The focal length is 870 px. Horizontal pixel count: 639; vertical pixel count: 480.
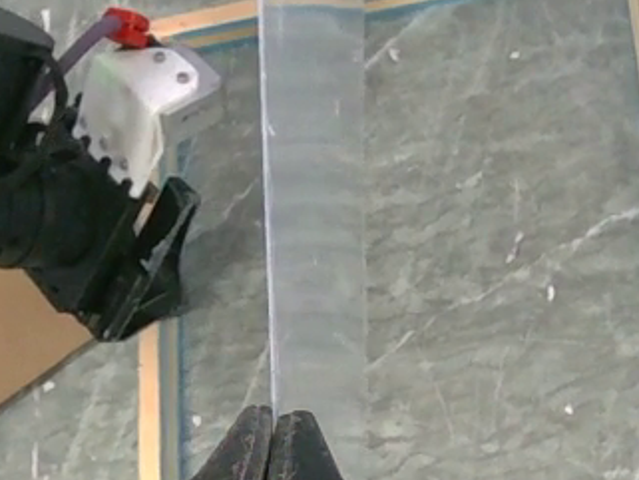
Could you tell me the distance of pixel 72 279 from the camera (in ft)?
1.521

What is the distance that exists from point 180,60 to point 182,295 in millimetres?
176

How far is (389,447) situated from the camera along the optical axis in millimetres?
498

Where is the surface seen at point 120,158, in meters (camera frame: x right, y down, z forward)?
(-0.102, -0.041, 0.447)

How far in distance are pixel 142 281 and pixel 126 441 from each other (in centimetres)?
12.7

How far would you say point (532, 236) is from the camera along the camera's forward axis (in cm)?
51.3

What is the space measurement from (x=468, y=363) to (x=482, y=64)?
0.622 ft

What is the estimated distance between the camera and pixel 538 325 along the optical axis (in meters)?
0.496

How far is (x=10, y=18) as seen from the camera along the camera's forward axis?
38.6cm

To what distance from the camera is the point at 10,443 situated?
22.32 inches

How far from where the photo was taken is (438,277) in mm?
521

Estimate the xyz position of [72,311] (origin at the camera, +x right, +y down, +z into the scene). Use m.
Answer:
(-0.134, 0.040, 0.466)

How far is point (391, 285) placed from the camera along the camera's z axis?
52.7cm

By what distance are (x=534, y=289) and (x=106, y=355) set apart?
278 millimetres

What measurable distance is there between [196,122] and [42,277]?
0.124 meters

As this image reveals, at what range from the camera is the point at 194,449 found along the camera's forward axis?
529 mm

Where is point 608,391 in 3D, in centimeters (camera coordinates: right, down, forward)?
(16.0, 8.5, 47.5)

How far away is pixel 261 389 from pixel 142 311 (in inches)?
3.43
